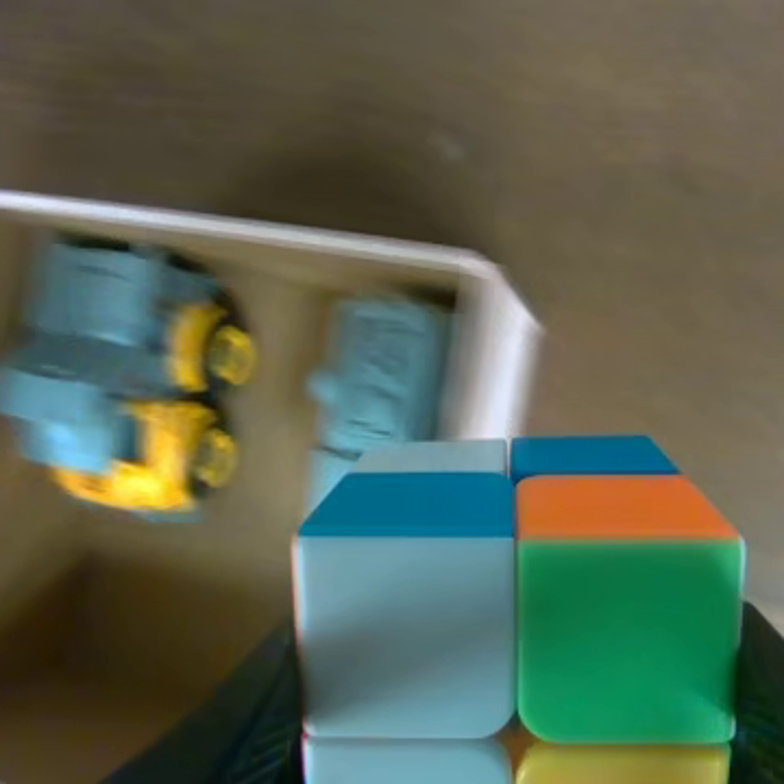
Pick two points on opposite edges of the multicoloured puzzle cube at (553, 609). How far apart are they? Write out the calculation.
True size ≈ 5.1 cm
Endpoints: (297, 609), (739, 609)
Apparent size = 739 - 297 = 442 px
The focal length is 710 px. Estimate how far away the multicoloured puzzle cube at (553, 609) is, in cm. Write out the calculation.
Distance = focal length · true size / apparent size = 710 · 5.1 / 442 = 8.2 cm
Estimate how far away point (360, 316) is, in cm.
23.1
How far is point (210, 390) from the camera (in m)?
0.294
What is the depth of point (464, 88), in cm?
30.1
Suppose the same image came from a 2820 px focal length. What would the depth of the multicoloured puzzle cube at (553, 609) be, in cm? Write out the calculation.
Distance = focal length · true size / apparent size = 2820 · 5.1 / 442 = 32.5 cm
